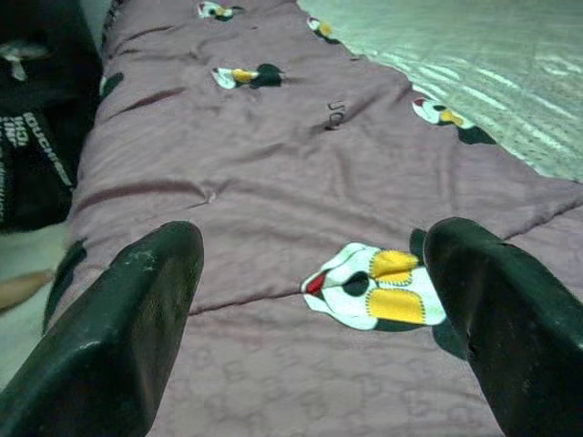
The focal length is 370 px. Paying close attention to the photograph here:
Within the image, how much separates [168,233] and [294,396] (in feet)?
0.52

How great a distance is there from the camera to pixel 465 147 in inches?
16.78

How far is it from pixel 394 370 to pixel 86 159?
1.550ft

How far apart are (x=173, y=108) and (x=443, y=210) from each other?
420 millimetres

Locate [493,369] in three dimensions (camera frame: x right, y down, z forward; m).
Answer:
(0.039, 0.029, 0.072)

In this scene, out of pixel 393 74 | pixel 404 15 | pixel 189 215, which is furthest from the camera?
pixel 404 15

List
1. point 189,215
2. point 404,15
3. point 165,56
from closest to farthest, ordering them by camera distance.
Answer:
point 189,215 < point 165,56 < point 404,15

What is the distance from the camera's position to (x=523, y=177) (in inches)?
14.34

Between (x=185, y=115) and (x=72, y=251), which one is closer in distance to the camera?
(x=72, y=251)

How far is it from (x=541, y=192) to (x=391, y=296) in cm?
19.4

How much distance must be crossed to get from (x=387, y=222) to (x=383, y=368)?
0.438ft

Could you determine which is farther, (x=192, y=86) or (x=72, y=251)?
(x=192, y=86)

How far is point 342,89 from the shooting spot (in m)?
0.56

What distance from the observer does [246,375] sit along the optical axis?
0.737 feet

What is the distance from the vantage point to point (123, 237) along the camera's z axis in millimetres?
339

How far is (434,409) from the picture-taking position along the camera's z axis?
0.664 ft

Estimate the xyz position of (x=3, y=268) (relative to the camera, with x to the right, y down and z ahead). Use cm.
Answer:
(-71.3, 12.1, 90.2)

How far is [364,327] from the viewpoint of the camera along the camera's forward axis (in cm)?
24.9

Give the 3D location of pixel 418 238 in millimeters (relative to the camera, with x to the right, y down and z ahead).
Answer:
(100, 16, 302)

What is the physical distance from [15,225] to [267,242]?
3.041 feet

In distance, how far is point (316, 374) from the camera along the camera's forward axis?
0.22 meters

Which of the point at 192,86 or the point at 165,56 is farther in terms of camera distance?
the point at 165,56

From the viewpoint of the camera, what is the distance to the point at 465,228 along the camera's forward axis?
0.09 metres
